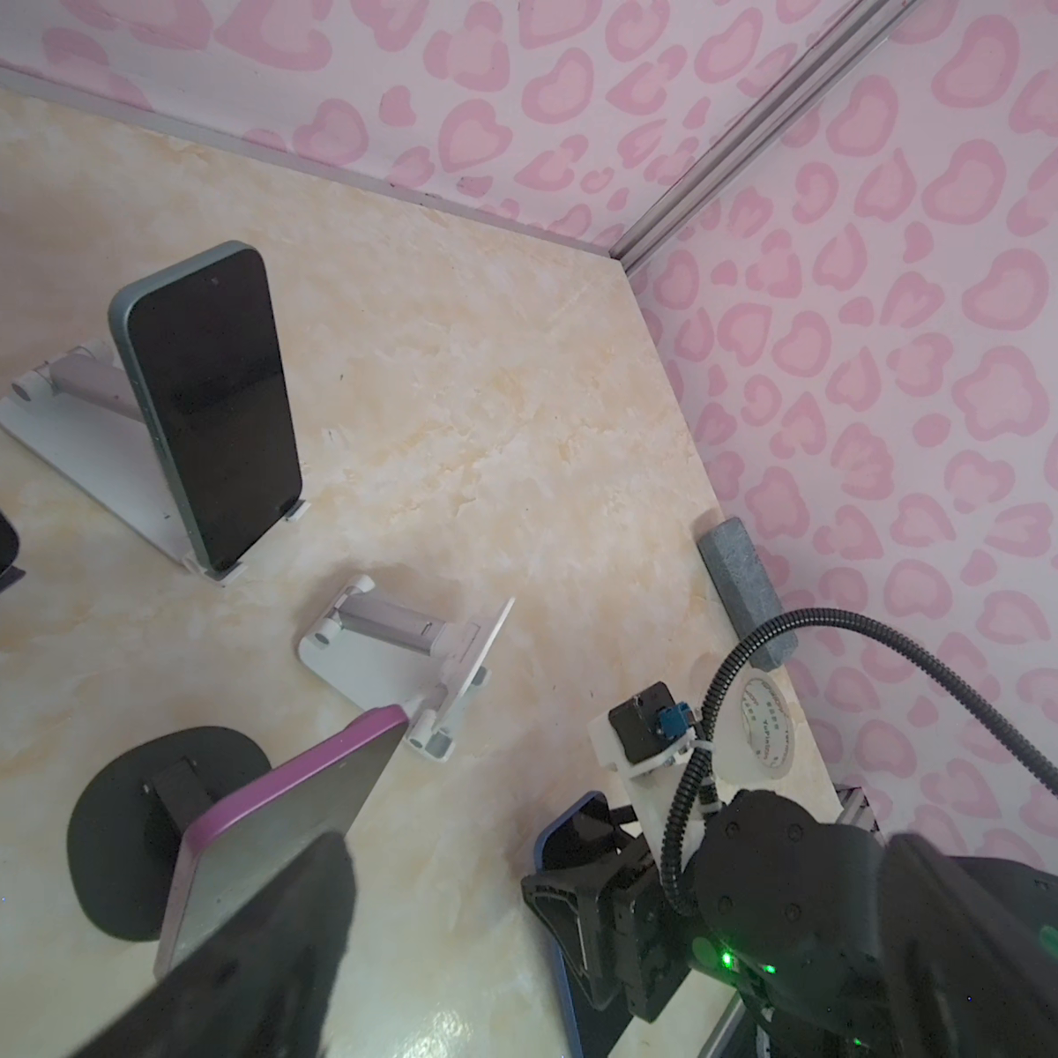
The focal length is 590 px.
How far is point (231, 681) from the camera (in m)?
0.318
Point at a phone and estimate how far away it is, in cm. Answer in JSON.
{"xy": [192, 324], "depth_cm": 24.1}
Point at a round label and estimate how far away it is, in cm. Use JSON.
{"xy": [769, 733], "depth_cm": 57.7}
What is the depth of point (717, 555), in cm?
66.3
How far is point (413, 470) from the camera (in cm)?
44.6
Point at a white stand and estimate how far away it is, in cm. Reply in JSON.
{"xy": [357, 648], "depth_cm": 36.2}
